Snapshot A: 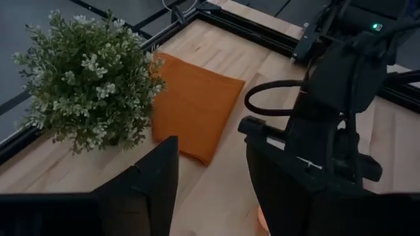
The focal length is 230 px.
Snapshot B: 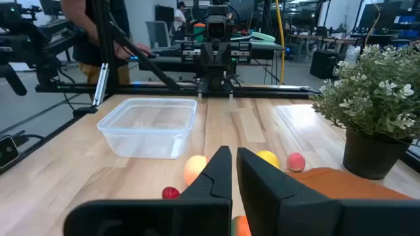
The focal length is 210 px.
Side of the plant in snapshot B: right.
